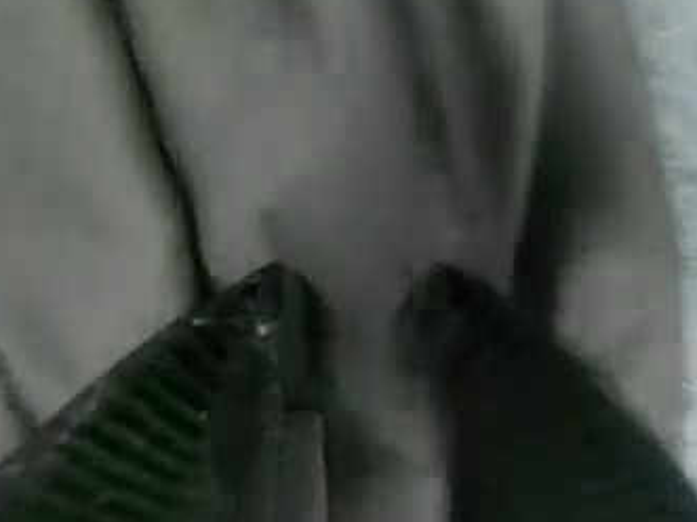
[request] Which of pixel (76, 430) or pixel (474, 36) is the shorter distance from the camera?
[reply] Pixel (76, 430).
[request] distance pixel (125, 217) and pixel (257, 78)
[m]
[reply] About 0.03 meters.
[request] So how far away from us is pixel (257, 78) in this picture? [m]
[reply] About 0.13 meters.
